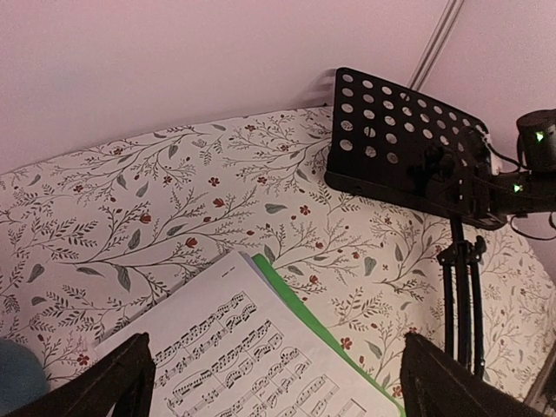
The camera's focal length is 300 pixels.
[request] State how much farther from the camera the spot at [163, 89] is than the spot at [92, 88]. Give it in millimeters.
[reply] Depth difference is 72 mm.
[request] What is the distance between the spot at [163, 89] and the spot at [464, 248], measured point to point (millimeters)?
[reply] Roughly 509 mm in a straight line.
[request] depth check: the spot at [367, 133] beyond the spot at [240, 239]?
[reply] Yes.
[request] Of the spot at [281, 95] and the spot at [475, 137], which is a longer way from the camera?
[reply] The spot at [281, 95].
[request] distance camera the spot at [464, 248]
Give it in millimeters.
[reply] The spot at [464, 248] sits about 342 mm away.
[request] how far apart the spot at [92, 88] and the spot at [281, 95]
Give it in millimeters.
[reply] Approximately 353 mm.
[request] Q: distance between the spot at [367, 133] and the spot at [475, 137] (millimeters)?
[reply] That's roughly 188 mm.
